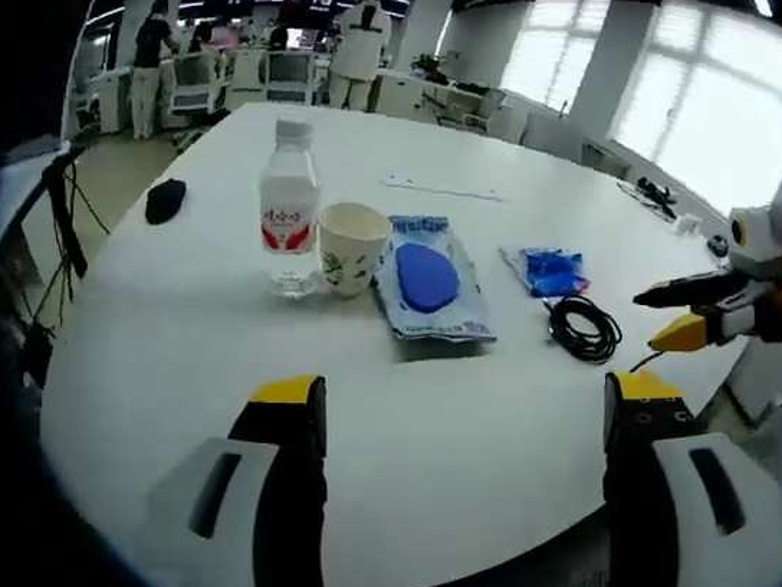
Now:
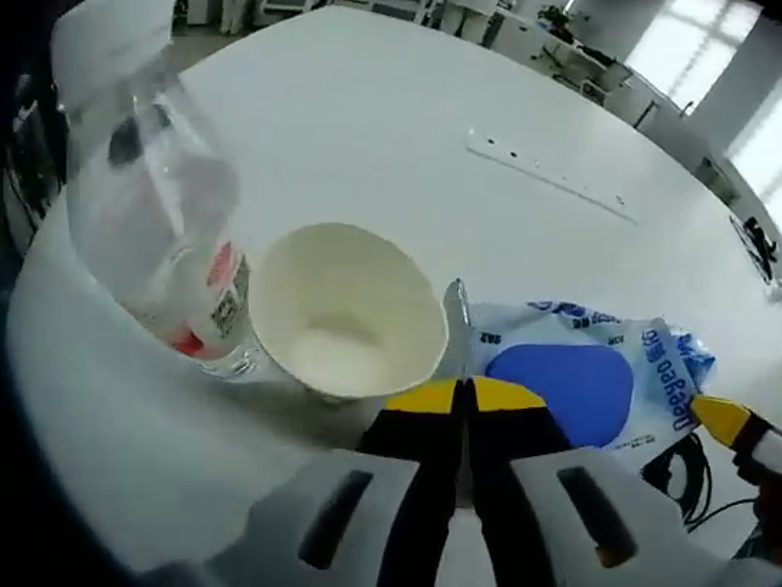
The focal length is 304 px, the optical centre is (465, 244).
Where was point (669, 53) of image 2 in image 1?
[536, 65]
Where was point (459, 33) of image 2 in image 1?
[347, 104]
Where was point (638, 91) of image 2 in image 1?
[516, 108]
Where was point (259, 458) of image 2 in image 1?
[318, 329]
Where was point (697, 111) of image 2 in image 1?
[574, 107]
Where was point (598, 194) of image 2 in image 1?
[474, 191]
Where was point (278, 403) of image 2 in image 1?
[323, 302]
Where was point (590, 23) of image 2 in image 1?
[460, 59]
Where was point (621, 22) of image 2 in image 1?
[488, 49]
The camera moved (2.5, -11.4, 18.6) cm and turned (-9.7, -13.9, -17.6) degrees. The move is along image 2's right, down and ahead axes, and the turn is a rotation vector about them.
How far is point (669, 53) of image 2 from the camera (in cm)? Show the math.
Same point in image 1: (536, 65)
Lens distortion: too large to triangulate
Depth by eye ≈ 274.4 cm
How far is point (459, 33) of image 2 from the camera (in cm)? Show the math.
Same point in image 1: (347, 104)
Lens distortion: too large to triangulate
Depth by eye ≈ 215.9 cm
